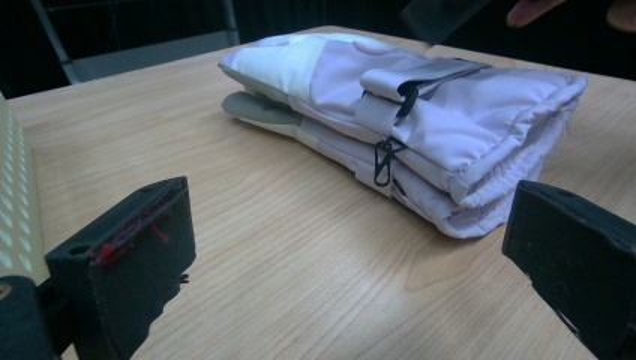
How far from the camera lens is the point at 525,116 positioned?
0.144 m

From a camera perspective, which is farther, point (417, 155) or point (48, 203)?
point (48, 203)

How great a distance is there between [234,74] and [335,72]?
9.7 centimetres

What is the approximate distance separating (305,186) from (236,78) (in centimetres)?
11.1

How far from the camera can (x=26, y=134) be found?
30.3 centimetres

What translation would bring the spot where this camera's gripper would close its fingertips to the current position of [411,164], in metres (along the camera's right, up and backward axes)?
(0.036, 0.015, -0.044)

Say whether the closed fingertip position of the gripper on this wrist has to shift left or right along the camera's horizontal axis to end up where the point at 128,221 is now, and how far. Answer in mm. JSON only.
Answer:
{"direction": "left", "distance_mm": 48}

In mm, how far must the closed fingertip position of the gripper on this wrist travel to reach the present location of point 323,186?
104

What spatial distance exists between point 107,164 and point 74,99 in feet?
0.613

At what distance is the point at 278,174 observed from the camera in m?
0.230

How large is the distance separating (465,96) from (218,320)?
15.6 cm

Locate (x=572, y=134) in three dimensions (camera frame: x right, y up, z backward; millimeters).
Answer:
(201, 36, -255)

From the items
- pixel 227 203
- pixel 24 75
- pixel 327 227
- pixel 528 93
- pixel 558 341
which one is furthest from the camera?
pixel 24 75

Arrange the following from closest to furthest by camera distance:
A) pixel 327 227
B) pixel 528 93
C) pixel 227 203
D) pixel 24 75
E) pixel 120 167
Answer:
1. pixel 528 93
2. pixel 327 227
3. pixel 227 203
4. pixel 120 167
5. pixel 24 75

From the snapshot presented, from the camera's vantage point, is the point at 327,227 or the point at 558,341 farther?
the point at 327,227

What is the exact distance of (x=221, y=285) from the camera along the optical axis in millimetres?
156

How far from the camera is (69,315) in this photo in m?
0.056

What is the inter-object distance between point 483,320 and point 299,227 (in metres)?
0.100

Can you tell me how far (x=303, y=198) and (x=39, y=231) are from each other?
15.3cm

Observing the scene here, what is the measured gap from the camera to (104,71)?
122.4 centimetres

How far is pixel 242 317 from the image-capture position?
0.467 ft

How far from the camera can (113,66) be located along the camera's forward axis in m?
1.233

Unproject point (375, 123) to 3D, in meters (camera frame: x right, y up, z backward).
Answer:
(0.030, 0.029, -0.168)

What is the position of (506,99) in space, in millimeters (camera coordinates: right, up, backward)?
(89, 38, -153)

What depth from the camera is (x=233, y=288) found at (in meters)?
0.154

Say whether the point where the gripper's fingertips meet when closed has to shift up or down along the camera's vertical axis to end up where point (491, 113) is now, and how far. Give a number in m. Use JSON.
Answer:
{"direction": "up", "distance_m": 0.039}
